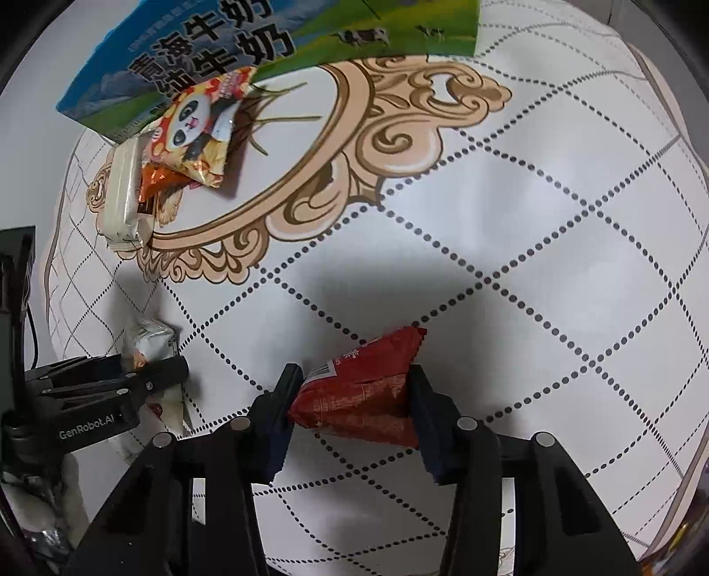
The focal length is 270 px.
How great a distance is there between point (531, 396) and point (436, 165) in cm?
10.8

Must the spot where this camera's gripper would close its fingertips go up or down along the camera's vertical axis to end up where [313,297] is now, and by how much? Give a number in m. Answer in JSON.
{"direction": "up", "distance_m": 0.038}

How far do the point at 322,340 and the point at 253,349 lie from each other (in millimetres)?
40

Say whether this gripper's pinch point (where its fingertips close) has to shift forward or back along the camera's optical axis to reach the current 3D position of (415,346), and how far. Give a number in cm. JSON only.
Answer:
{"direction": "back", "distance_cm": 2.3}

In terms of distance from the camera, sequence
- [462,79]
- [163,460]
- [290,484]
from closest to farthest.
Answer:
[163,460]
[462,79]
[290,484]

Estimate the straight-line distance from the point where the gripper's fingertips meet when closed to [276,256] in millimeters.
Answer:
70

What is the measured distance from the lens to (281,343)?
0.13 m

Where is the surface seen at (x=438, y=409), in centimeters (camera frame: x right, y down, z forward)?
(2.8, 3.5, 8.1)

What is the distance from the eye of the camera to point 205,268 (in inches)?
5.74

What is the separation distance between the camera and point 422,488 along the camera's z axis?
10.6 cm

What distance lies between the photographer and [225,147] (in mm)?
119

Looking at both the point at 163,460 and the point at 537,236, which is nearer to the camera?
the point at 163,460

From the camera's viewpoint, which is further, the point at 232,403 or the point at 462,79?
the point at 232,403

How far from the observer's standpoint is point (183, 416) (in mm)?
157

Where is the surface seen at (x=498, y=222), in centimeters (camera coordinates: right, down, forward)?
(5.9, -3.2, 9.7)

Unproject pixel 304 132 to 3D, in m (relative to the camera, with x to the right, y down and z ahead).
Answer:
(-0.026, -0.089, 0.124)

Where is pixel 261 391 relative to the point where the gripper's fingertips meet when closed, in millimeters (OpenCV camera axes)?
(-49, 12, 3)

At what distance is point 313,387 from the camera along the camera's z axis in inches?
3.74

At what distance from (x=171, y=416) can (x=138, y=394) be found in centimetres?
5.7

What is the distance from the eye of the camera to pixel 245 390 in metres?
0.14

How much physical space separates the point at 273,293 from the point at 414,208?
77 millimetres

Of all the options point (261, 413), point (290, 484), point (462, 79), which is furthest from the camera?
point (290, 484)

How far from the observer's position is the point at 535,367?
91 millimetres

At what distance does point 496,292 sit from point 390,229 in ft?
0.17

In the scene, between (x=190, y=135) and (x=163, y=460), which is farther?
(x=190, y=135)

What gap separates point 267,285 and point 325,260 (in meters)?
0.03

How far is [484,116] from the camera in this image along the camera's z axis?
0.323 ft
